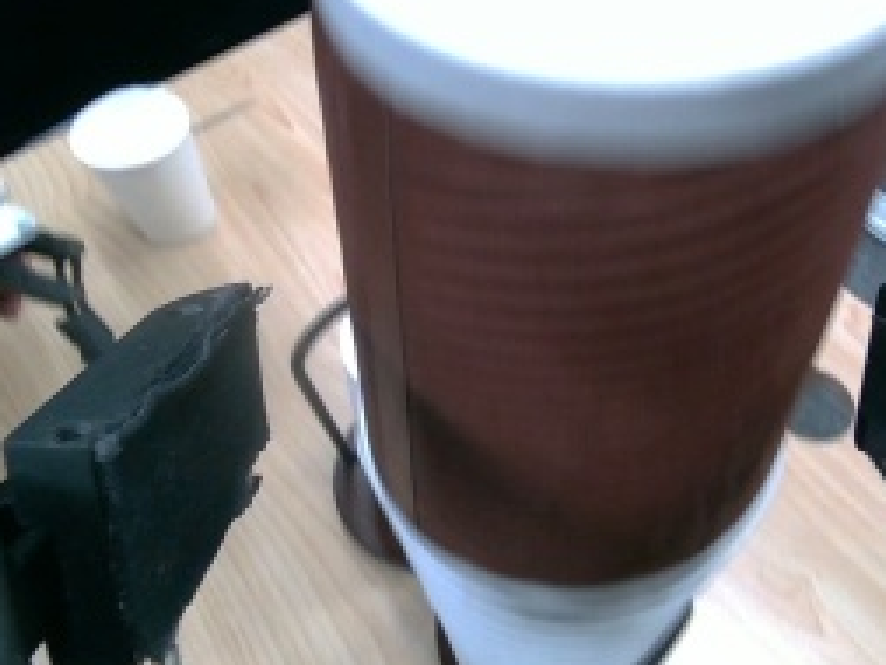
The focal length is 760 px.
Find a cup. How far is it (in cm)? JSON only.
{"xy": [131, 141], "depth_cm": 51.1}
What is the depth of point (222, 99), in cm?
64.2
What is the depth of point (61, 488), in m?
0.063
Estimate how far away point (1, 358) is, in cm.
49.6
